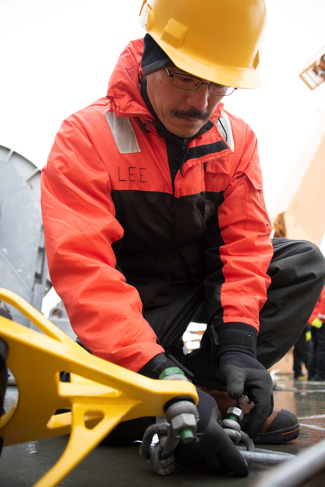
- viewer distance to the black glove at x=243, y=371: 108.6 cm.
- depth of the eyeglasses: 121.6 cm.
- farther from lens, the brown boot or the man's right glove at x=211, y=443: The brown boot.
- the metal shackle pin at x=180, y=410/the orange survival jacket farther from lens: The orange survival jacket.
